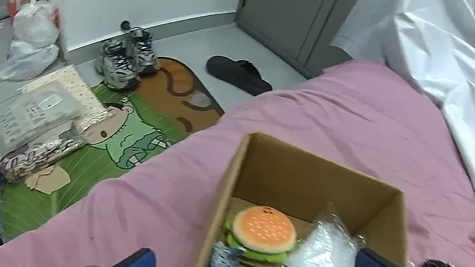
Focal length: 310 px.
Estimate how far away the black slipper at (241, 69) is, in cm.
118.7
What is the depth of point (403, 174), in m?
0.416
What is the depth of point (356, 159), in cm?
39.1
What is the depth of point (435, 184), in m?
0.425
